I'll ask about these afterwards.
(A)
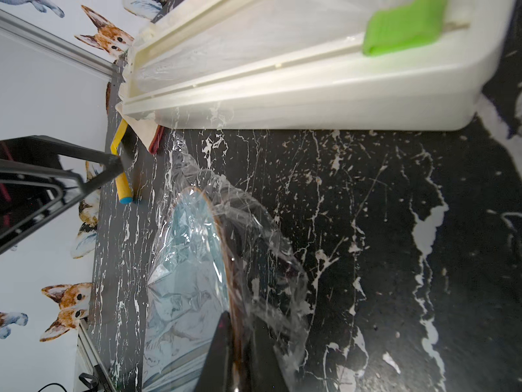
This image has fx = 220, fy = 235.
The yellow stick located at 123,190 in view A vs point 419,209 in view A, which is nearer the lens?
Point 419,209 in view A

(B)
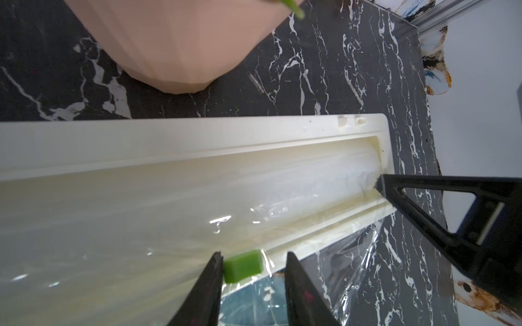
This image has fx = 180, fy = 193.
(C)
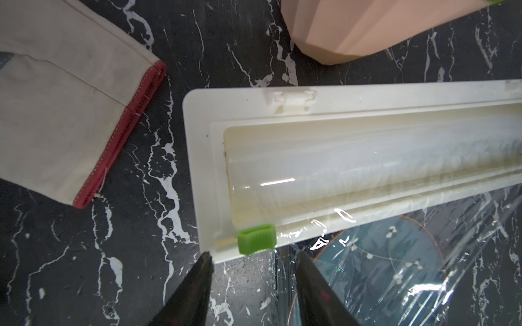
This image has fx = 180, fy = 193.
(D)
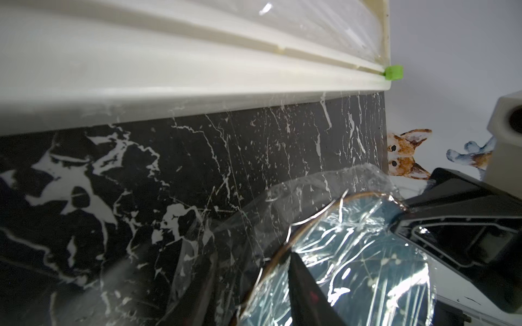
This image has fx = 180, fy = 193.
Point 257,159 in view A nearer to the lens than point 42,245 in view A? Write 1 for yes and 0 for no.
1

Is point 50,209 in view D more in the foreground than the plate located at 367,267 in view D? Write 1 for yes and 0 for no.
1

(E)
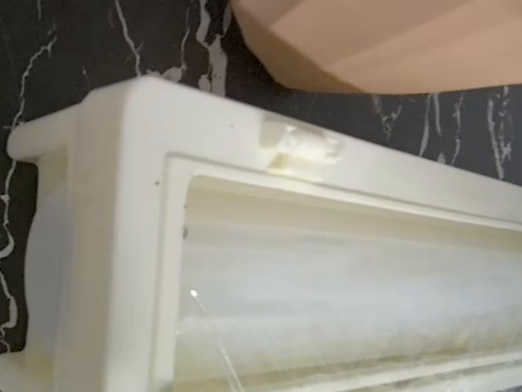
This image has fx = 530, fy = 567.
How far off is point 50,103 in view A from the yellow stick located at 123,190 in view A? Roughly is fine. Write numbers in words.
Forty centimetres

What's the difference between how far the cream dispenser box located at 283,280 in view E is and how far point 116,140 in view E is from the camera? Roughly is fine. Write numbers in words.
Six centimetres

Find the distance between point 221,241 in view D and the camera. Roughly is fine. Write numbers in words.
Fourteen centimetres

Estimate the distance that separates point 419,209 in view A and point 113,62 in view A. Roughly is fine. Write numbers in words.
Eighty-five centimetres

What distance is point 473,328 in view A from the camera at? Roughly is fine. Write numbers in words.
Twelve centimetres

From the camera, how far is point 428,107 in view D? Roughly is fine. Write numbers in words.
Forty-six centimetres

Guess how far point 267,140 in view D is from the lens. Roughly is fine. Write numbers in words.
Seventeen centimetres

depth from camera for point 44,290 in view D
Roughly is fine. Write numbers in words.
Eight centimetres

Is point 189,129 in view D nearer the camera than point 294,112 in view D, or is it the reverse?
Point 189,129 in view D

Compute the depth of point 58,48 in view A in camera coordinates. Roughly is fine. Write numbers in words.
Fifty-six centimetres

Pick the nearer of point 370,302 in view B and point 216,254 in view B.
Point 216,254 in view B

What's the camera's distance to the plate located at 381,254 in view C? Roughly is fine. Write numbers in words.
Twenty-three centimetres

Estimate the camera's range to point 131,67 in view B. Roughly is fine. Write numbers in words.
Twelve centimetres

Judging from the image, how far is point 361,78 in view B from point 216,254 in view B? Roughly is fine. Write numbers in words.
Thirty-two centimetres

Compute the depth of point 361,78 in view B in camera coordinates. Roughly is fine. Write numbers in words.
Twenty-nine centimetres

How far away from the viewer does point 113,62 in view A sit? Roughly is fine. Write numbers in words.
Sixty-five centimetres

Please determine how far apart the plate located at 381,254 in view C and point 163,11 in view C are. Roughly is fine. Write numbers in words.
Thirty-four centimetres

